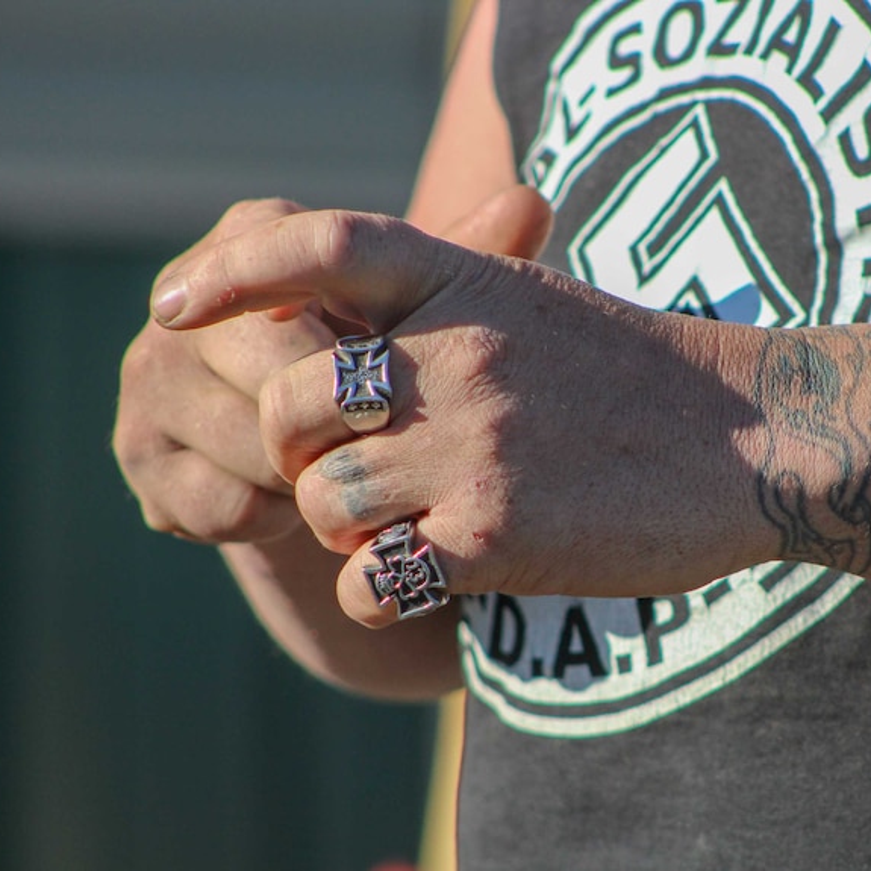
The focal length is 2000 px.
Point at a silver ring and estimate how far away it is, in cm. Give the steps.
Location: (362, 382)
Endpoints: (358, 337), (367, 432)
Span in pixels = √((367 − 358)² + (432 − 337)²) = 95 px
True span ≈ 2.5 cm
Distance = focal length × true span / span in pixels = 2000 × 2.5 / 95 = 52.6 cm
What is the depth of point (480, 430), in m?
0.52
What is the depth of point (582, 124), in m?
0.71
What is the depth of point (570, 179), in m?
0.71
